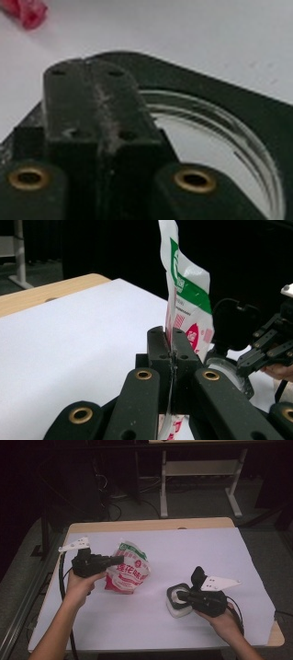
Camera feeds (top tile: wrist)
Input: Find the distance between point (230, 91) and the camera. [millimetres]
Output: Approx. 137 mm
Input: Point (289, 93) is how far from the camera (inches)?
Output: Approx. 9.9 in
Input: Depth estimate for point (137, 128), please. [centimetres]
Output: Approx. 8.3 cm
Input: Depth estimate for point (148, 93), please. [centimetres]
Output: Approx. 12.6 cm
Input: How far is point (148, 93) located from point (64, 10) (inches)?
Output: Approx. 7.1 in
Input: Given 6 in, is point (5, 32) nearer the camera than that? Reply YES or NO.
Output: NO
